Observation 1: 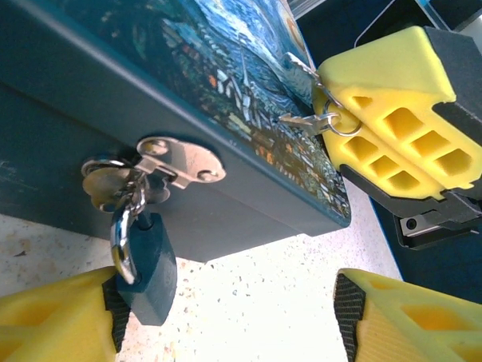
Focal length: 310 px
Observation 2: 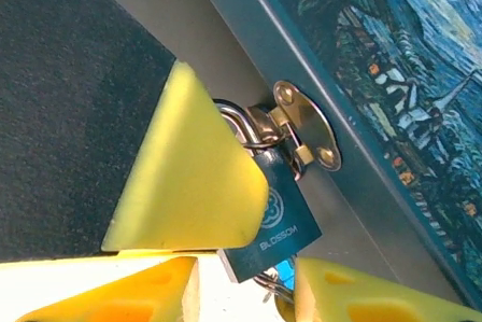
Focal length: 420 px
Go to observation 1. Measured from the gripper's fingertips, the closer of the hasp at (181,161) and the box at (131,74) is the hasp.
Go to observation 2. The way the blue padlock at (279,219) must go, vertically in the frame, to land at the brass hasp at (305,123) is up.
